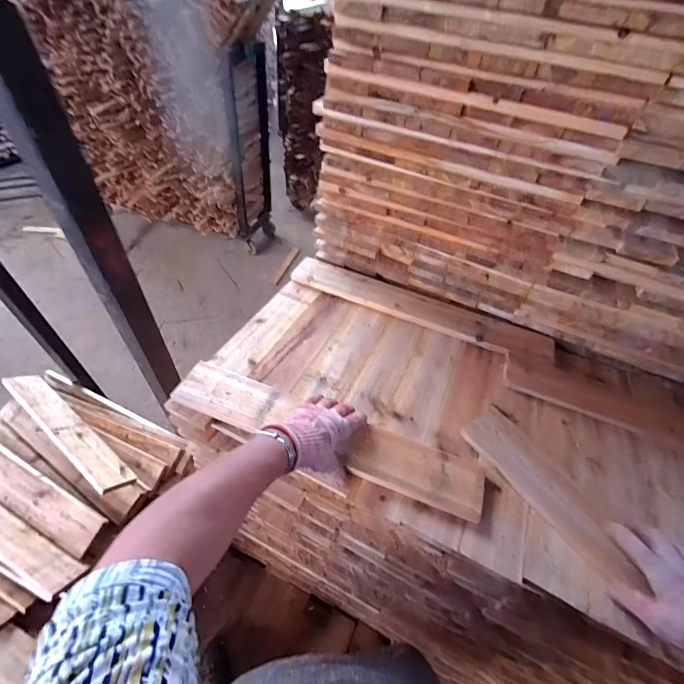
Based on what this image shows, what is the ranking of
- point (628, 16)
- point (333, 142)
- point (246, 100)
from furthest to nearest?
point (246, 100) → point (333, 142) → point (628, 16)

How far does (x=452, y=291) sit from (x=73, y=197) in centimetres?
69.8

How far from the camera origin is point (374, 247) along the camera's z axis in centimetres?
81.5

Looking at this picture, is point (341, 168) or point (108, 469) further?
point (108, 469)

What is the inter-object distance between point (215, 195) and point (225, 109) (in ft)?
1.691

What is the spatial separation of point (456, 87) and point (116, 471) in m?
1.055

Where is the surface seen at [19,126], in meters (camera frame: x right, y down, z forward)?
(-0.360, -0.240, 0.400)

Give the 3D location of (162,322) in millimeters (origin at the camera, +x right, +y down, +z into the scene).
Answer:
(-1138, -124, 2266)

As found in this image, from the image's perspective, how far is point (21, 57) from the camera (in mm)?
370

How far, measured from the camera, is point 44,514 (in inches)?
31.43

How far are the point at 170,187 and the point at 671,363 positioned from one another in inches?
111.17

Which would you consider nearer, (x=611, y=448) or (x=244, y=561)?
(x=611, y=448)

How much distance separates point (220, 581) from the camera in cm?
114.2

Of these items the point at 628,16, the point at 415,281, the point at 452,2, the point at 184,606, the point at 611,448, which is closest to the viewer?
the point at 184,606

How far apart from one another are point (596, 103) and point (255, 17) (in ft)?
6.883

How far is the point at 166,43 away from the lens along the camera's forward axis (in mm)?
1955

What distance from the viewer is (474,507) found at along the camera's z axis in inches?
19.63

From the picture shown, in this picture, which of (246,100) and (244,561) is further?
(246,100)

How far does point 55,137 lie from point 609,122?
0.746 metres

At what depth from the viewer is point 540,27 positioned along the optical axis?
0.492 meters

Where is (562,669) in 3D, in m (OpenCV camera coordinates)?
(0.351, 0.521, 0.570)

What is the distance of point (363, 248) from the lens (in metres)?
0.827

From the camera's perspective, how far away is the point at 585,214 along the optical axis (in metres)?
0.609
